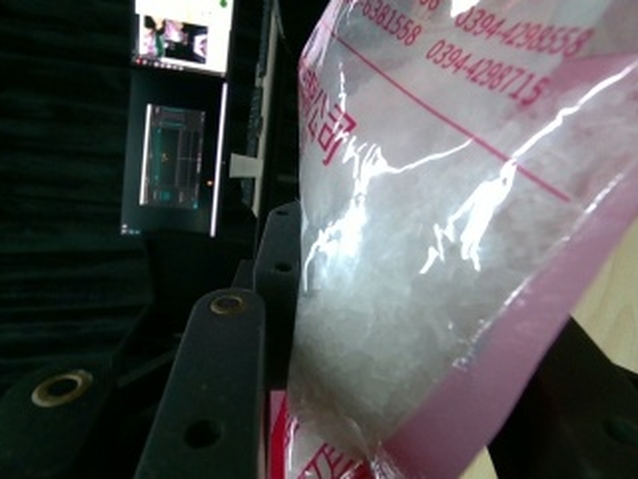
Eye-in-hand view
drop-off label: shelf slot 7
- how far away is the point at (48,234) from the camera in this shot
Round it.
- Estimated at 1.98 metres.
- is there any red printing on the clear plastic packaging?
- Yes, there are red numbers and characters printed on it.
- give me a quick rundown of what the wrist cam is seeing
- A clear and pink plastic bag with red print and whitish, grainy-looking contents fills much of the right side. Black gripper parts are in the foreground at the bottom. Lit screens show up sideways in the upper left against a dark curtain-like backdrop.
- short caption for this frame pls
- Printed plastic bag beside black gripper parts
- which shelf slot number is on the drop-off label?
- The drop-off label says shelf slot 7.
